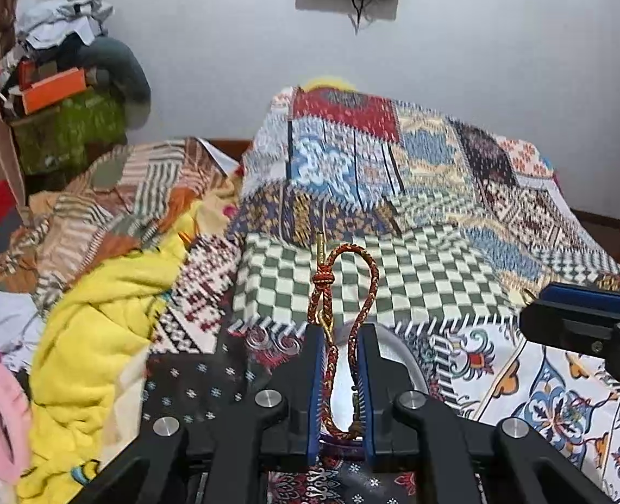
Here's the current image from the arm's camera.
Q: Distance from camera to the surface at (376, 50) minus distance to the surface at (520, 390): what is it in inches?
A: About 39.0 inches.
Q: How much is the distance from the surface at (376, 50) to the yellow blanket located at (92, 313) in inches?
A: About 54.6 inches.
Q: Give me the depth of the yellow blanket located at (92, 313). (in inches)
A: About 12.1 inches.
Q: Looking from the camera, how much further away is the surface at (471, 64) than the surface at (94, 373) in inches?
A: About 36.1 inches.
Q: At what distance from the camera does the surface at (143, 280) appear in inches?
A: About 14.0 inches.
